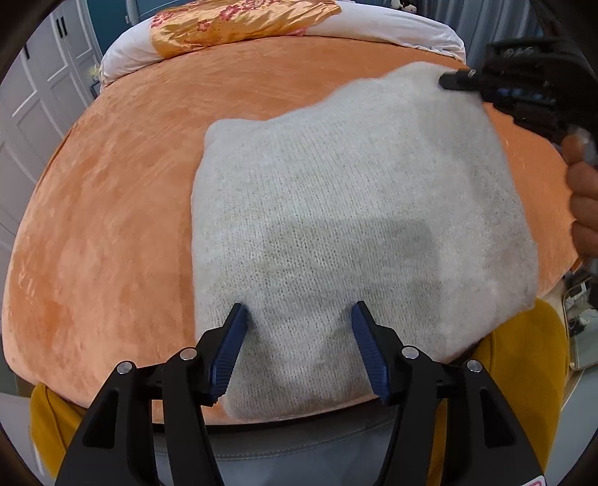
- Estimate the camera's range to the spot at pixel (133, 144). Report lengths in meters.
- ~0.287 m
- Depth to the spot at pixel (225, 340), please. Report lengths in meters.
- ~0.085 m
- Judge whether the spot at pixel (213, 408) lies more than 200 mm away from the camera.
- No
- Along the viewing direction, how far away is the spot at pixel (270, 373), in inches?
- ~4.5 in
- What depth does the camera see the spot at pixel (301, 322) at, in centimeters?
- ~12.1 cm
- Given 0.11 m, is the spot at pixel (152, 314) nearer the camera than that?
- No
